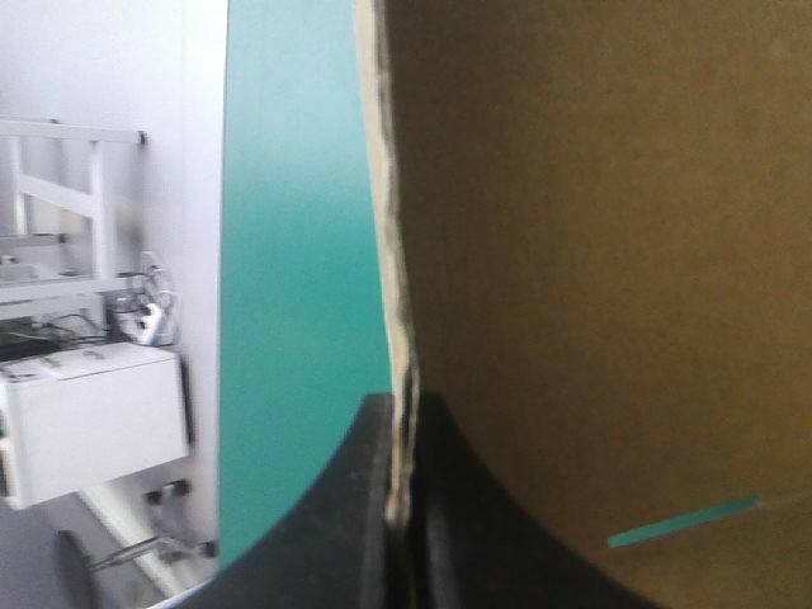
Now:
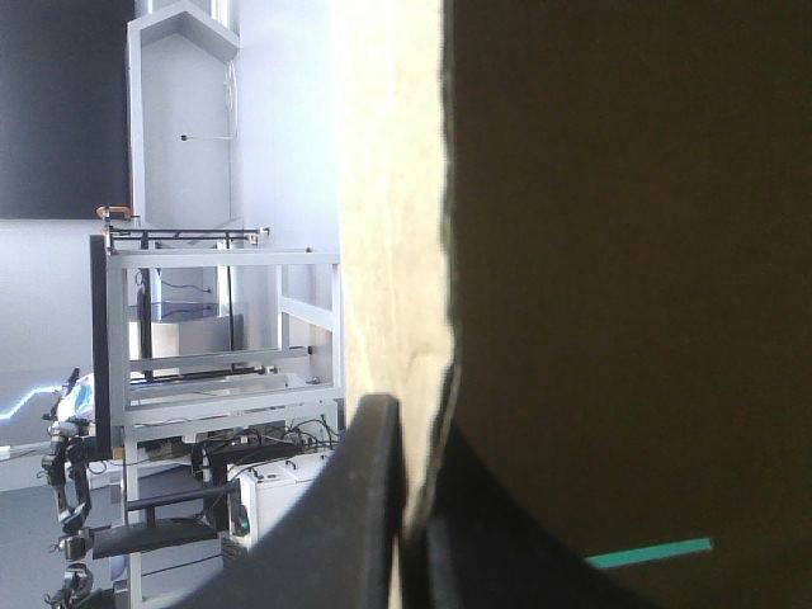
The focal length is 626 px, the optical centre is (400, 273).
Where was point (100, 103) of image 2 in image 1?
out of view
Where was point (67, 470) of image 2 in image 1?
out of view
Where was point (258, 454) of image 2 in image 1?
[6, 353]
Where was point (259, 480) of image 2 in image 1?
[13, 379]
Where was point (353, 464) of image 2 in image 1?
on the gripper
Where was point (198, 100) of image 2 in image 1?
out of view
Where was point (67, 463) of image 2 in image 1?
out of view
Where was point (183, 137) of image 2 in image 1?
out of view
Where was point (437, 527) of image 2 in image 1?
on the gripper
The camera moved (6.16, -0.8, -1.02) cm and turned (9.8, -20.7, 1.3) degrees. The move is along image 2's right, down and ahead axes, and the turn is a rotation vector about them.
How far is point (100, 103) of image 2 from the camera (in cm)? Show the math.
Match in image 1: out of view, so can't triangulate
Estimated depth: about 452.1 cm
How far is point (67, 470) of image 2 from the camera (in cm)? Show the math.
Match in image 1: out of view, so can't triangulate
Estimated depth: about 270.0 cm
